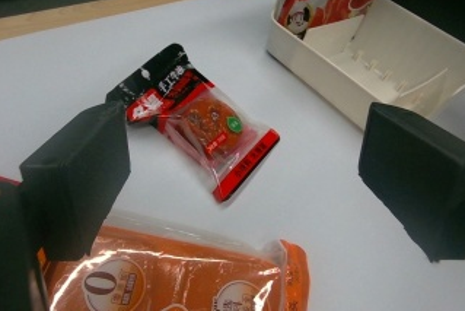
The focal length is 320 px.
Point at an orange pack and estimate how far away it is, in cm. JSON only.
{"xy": [147, 270], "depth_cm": 20.3}
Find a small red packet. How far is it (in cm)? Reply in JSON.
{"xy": [172, 100], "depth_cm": 31.0}
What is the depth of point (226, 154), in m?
0.287
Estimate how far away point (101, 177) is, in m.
0.080
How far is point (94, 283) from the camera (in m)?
0.190
